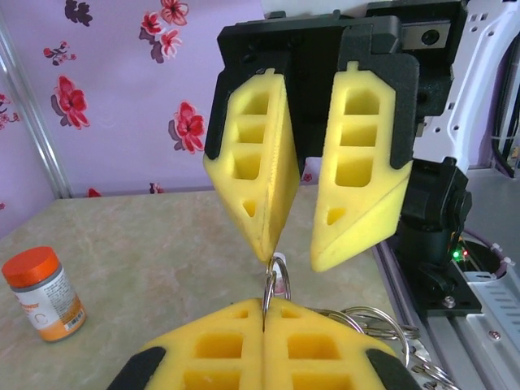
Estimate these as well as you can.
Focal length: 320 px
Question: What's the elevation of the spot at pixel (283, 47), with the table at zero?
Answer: 11.9 inches

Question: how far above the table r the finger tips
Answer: 9.4 inches

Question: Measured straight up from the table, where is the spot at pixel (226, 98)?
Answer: 11.3 inches

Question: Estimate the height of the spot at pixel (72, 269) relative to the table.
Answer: 0.0 inches

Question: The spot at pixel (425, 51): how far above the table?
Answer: 11.6 inches

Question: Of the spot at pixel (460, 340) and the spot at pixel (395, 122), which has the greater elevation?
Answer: The spot at pixel (395, 122)

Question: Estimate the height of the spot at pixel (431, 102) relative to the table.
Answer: 10.8 inches

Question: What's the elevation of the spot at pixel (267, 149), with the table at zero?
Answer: 10.7 inches

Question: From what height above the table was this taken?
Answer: 12.1 inches

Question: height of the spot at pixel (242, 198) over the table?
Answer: 10.2 inches

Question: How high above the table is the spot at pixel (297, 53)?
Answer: 11.8 inches

